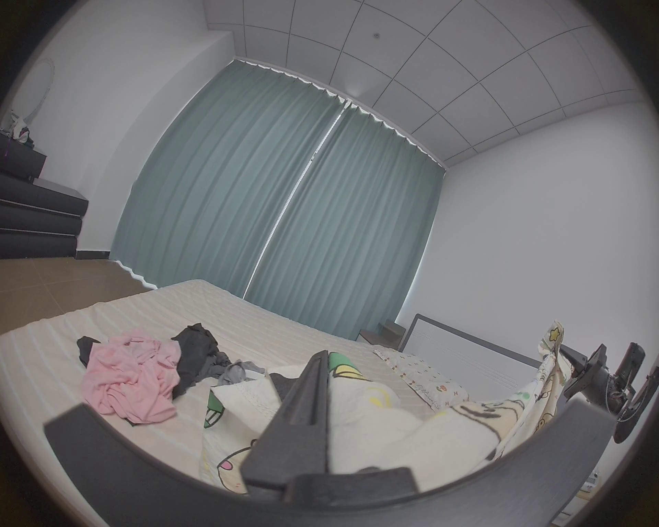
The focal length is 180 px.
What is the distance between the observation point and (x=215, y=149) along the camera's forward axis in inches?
55.19

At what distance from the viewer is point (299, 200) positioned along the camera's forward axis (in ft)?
5.336

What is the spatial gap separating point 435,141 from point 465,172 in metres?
0.546

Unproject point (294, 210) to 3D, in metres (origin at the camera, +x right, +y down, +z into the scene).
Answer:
(-0.314, -0.504, 1.618)

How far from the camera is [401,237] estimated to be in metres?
1.923

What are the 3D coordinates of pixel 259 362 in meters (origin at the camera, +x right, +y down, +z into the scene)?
(-0.279, 0.402, 0.640)

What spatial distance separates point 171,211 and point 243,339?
5.021 ft

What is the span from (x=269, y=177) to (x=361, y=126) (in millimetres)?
1260

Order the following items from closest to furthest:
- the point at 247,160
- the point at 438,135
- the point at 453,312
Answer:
the point at 453,312 < the point at 247,160 < the point at 438,135

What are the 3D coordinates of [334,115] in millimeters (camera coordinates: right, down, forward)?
(71, -1703, 1673)

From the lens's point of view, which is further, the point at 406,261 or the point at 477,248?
the point at 406,261

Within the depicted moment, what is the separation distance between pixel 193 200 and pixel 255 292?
1.067 m

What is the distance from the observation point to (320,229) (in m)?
1.684

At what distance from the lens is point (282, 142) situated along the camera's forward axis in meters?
1.552

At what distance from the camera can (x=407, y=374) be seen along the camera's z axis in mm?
999

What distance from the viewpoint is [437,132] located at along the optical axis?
1.626 m

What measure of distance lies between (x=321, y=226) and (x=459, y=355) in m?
1.606

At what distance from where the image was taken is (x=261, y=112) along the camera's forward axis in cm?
148.0

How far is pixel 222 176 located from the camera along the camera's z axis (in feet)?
4.729

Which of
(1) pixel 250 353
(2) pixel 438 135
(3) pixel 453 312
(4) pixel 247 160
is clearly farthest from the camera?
(2) pixel 438 135

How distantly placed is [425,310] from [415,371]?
2.494ft

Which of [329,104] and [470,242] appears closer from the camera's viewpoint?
[470,242]

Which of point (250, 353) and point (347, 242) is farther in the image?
point (347, 242)
